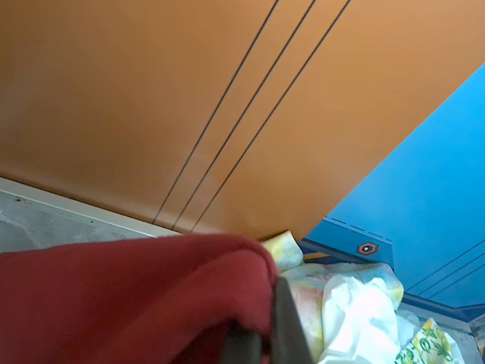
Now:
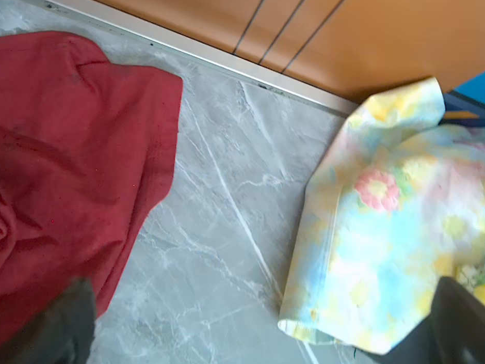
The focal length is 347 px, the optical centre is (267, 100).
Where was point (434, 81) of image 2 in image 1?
[289, 233]
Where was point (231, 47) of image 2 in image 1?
[151, 219]
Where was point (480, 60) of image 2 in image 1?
[312, 217]
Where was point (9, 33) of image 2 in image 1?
out of view
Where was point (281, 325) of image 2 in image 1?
out of view
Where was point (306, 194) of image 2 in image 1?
hidden
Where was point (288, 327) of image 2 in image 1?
out of view
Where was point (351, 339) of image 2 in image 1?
out of view
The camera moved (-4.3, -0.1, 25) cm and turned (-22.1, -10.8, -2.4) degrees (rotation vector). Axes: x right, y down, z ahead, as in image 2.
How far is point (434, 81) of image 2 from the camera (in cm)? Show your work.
Match in image 1: (289, 233)
Lens distortion: small, but non-square pixels can throw off triangulation
Depth ~ 43.4 cm
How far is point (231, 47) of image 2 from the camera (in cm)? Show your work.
Match in image 1: (151, 219)
Lens distortion: small, but non-square pixels can throw off triangulation
Depth ~ 46.1 cm
